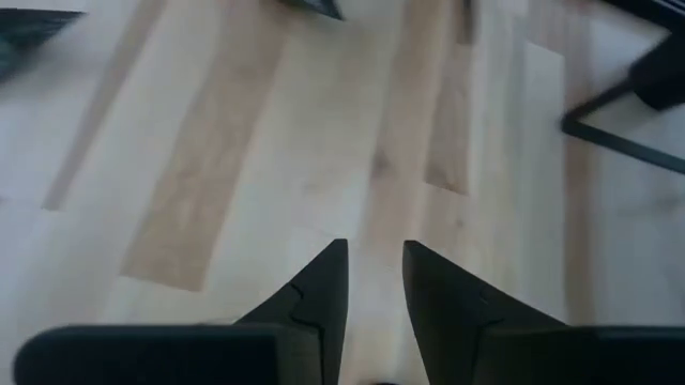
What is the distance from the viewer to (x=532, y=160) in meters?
0.301

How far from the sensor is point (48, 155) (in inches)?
8.14

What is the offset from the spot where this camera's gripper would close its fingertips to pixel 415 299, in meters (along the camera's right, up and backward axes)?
(0.009, -0.009, 0.017)

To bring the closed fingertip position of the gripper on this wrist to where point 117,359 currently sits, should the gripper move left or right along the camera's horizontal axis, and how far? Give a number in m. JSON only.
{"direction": "left", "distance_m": 0.034}

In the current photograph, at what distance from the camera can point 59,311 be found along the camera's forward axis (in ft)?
0.611

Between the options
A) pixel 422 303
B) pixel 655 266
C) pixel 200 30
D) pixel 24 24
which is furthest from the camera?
pixel 655 266

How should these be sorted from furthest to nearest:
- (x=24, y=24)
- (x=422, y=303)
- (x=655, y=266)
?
(x=655, y=266)
(x=24, y=24)
(x=422, y=303)

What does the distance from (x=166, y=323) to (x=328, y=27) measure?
0.247 meters

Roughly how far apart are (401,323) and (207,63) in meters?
0.228

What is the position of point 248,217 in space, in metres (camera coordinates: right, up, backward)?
(-0.061, -0.015, -0.226)

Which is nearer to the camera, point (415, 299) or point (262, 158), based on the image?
point (415, 299)

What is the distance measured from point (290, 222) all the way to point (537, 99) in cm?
25.9

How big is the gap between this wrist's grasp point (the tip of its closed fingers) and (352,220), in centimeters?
13.4

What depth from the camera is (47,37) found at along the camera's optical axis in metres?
0.212

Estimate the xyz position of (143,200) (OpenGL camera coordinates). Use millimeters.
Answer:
(-123, -4, -213)

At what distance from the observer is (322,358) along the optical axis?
0.060m

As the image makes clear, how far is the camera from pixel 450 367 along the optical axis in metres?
0.072

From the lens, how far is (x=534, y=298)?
0.262m

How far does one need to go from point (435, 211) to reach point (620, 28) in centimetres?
33.9

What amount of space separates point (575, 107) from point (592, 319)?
0.585 ft

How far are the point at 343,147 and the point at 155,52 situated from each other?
0.147 metres

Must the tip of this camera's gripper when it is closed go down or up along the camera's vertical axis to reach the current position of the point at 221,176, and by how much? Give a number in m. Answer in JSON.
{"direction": "up", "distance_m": 0.030}

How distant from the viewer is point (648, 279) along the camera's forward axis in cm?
29.5

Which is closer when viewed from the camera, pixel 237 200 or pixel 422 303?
pixel 422 303

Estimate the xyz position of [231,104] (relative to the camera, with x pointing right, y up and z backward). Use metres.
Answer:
(-0.079, 0.064, -0.246)

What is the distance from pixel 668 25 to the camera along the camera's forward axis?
409 mm

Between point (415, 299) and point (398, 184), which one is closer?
point (415, 299)
